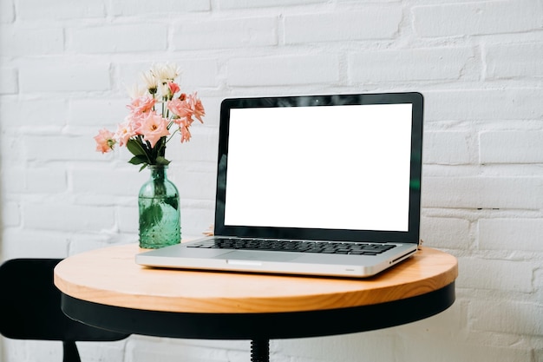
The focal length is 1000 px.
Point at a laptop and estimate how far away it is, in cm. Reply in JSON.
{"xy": [312, 186], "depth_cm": 153.8}
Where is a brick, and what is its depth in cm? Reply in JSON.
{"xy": [409, 64], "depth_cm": 171.1}
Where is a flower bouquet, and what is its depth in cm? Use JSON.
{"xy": [150, 148], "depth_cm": 156.6}
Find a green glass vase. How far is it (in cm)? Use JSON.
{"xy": [159, 211], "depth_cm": 158.0}
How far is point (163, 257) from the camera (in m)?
1.361
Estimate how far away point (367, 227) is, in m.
1.495
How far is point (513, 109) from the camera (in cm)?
165.4
